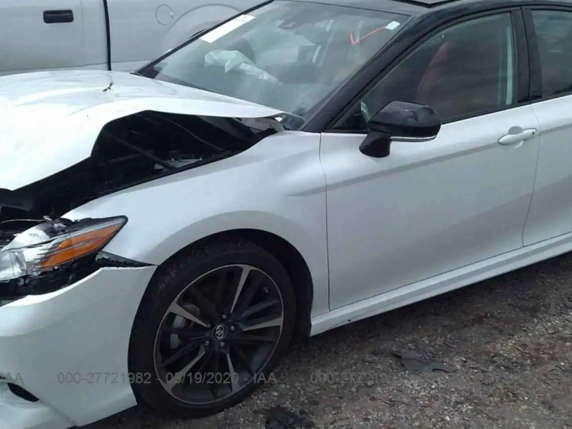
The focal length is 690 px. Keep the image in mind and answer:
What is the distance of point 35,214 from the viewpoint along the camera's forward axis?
2502 mm

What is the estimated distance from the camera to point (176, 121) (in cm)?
282

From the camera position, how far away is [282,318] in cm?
287

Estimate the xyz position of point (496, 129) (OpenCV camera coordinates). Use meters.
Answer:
(1.03, -0.41, 3.33)

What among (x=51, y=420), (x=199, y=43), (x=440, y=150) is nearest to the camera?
(x=51, y=420)

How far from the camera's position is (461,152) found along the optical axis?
3.19 meters

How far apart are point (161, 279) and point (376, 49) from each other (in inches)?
57.2

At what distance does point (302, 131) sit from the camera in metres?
2.87

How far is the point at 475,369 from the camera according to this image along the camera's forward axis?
322cm

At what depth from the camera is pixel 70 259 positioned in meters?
2.30

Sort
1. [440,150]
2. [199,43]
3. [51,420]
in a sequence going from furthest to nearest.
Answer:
[199,43] > [440,150] > [51,420]

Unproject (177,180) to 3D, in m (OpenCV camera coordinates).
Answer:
(-0.40, -0.13, 2.56)

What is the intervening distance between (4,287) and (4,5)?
158 inches

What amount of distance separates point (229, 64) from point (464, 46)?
46.5 inches

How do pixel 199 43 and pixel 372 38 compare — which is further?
pixel 199 43

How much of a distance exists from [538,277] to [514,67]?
1367 mm

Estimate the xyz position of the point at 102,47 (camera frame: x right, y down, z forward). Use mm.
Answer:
(-1615, -1477, 6071)

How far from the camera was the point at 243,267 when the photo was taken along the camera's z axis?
8.78 ft

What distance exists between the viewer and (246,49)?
11.7ft

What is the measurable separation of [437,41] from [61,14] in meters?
3.77

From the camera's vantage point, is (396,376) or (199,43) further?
(199,43)

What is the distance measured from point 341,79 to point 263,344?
1.20 meters
